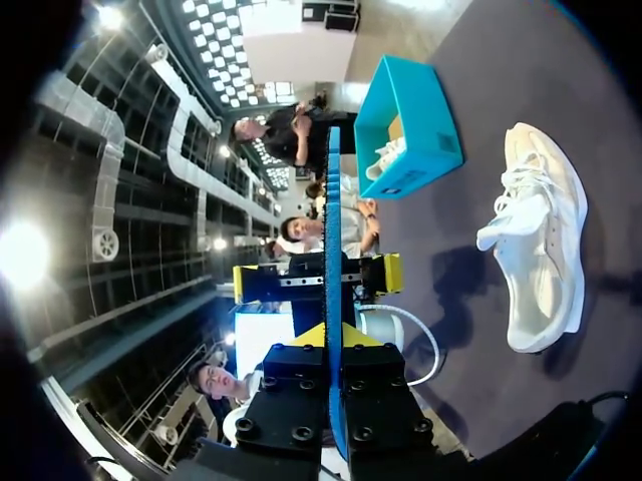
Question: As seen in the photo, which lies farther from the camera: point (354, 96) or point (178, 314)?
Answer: Point (178, 314)

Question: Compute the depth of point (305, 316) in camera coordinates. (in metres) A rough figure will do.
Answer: 0.2 m

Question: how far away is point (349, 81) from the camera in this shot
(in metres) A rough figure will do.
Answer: 4.0 m

